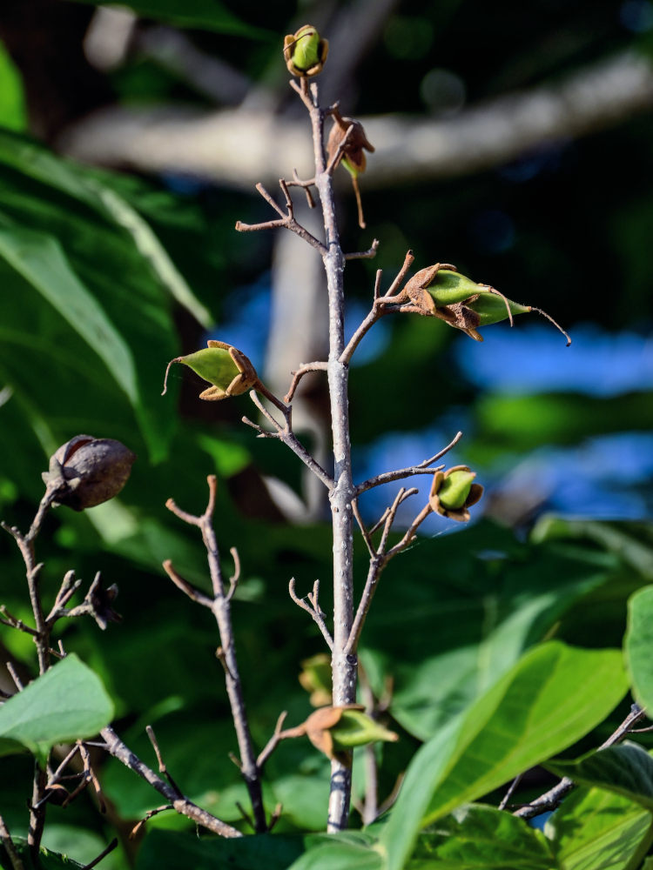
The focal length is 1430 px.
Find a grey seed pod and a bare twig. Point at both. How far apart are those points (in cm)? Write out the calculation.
Grey seed pod: at (88, 471), depth ~ 57.9 cm
Bare twig: at (229, 652), depth ~ 57.4 cm
Offset in the image plane ~ 9.3 cm
Depth offset = 57.9 - 57.4 = 0.5 cm
Straight-line distance = sqrt(offset in the image plane**2 + depth offset**2) = sqrt(9.3**2 + 0.5**2) = 9.3 cm
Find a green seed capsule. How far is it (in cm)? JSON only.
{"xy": [219, 370], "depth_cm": 56.6}
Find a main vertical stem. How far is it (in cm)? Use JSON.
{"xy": [342, 471], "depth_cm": 54.3}
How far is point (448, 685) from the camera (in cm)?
86.5
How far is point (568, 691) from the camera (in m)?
0.47
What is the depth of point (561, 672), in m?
0.47
